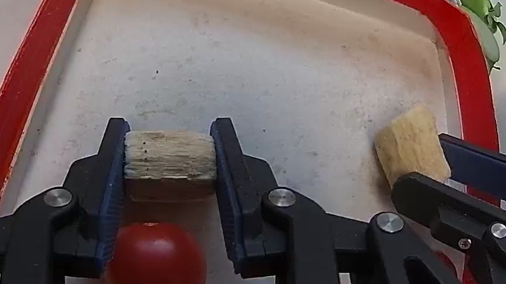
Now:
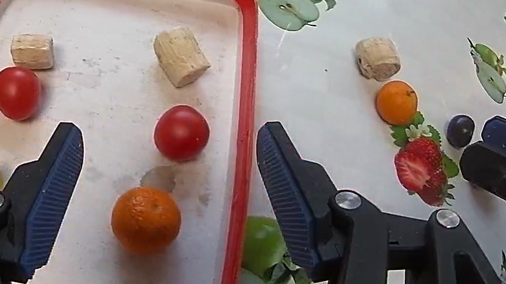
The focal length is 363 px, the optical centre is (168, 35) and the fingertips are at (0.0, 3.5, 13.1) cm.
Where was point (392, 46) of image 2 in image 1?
out of view
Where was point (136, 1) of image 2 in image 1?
[303, 24]
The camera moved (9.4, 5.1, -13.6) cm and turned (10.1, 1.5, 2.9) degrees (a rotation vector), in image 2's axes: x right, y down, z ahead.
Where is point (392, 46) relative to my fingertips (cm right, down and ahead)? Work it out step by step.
Same point in image 1: out of view, so can't triangulate
Depth ≈ 25.7 cm
Right of the camera ≈ 18.3 cm
Down from the camera ≈ 0.9 cm
From the fingertips = (right, down, depth) − fingertips = (18.3, 0.9, 25.7) − (0.0, 3.5, 13.1) = (18.3, -2.6, 12.6) cm
Between the fingers? no
